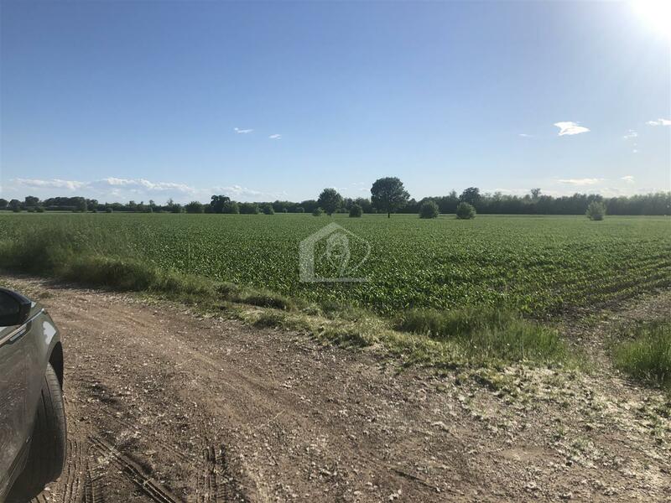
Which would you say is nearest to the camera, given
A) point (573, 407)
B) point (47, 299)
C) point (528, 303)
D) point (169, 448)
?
point (169, 448)

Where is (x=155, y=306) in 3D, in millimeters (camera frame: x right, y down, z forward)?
(-3955, 1208, 8805)

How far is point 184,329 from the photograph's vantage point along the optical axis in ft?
23.2

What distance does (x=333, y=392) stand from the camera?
4.57 m

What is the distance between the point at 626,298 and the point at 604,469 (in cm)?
1229

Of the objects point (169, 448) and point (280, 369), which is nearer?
point (169, 448)

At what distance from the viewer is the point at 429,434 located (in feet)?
12.2

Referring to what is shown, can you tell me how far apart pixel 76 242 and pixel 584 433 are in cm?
1542

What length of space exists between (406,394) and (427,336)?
2.94 m

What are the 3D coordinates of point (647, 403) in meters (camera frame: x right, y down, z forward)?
(3.58, 1.74, 4.59)

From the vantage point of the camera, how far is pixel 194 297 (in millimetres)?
9414

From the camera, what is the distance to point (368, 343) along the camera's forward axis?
621cm

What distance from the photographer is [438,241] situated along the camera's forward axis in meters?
29.7

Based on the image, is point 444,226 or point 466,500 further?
point 444,226

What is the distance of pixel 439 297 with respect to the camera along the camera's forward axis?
11.0 meters

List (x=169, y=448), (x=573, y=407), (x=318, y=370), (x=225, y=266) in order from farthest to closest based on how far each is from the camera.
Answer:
(x=225, y=266), (x=318, y=370), (x=573, y=407), (x=169, y=448)

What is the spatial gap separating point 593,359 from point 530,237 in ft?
103

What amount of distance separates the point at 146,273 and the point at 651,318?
13.7 m

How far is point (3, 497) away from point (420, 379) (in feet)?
13.1

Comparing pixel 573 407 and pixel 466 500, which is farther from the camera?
pixel 573 407

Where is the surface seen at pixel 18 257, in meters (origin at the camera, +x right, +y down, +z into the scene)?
(-11.28, 0.22, 14.23)

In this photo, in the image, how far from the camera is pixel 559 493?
2963mm

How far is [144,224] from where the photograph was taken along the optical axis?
47312 mm
